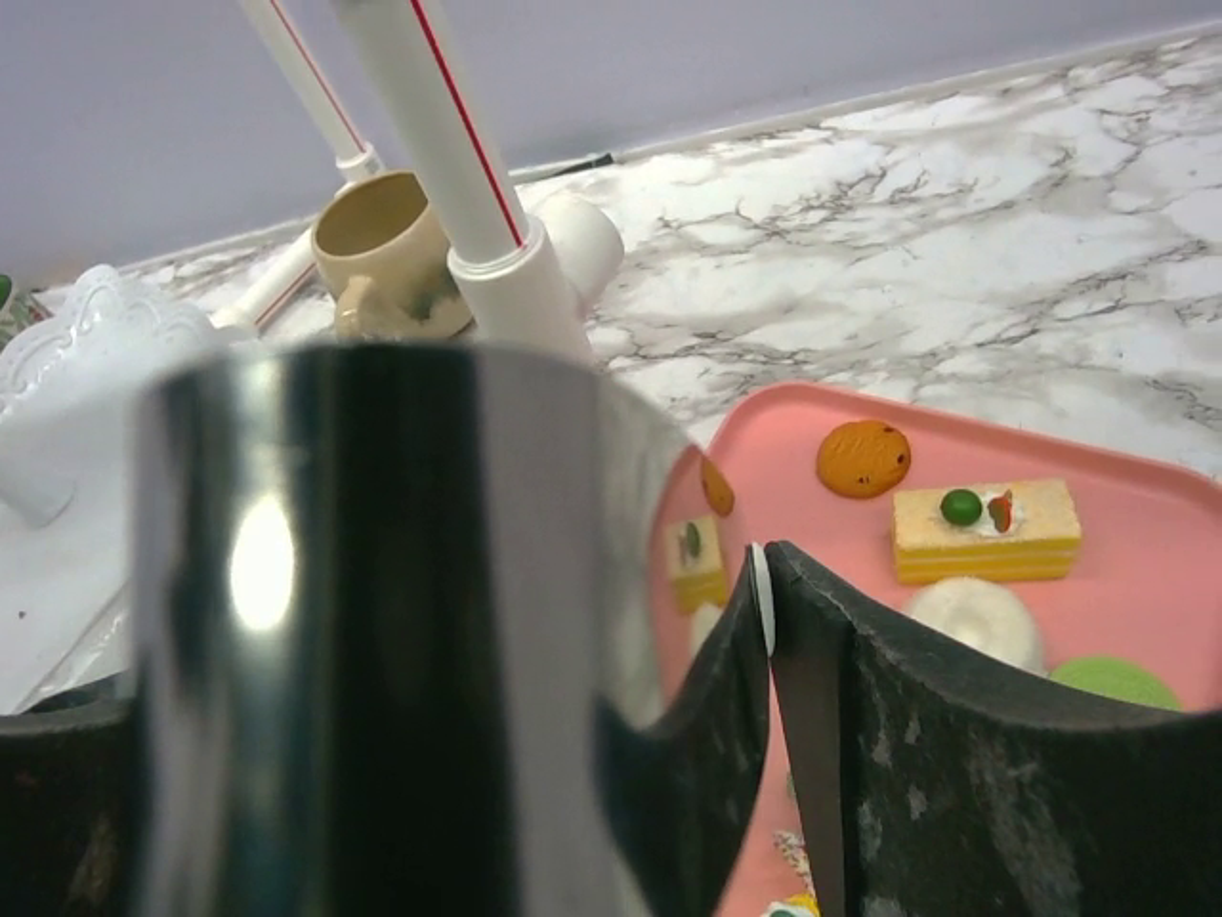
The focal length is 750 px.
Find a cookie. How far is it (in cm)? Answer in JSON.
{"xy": [863, 459], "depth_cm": 34.8}
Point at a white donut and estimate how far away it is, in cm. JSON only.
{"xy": [978, 612], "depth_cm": 27.3}
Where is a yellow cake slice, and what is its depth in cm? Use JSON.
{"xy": [1037, 545], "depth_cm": 27.8}
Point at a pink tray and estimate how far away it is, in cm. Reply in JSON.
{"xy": [1138, 600], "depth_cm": 28.4}
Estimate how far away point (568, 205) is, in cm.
26.3
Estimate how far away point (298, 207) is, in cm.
66.7
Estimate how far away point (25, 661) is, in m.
0.249
